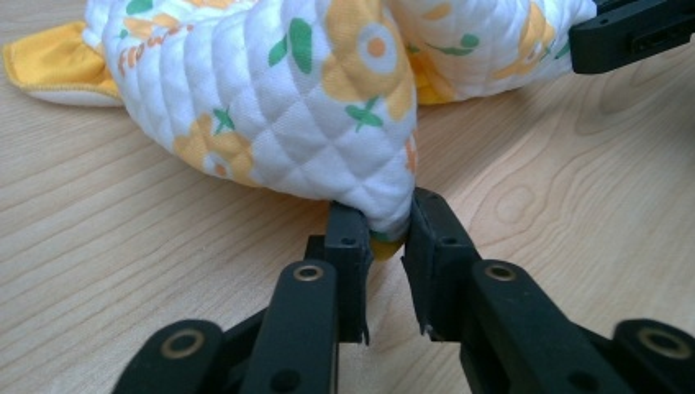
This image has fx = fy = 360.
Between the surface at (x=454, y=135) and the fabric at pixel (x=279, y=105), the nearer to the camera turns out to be the fabric at pixel (x=279, y=105).
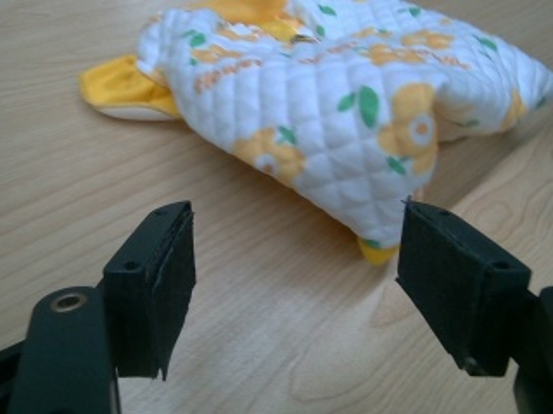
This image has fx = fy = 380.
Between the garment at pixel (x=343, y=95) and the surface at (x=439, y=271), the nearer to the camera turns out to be the surface at (x=439, y=271).
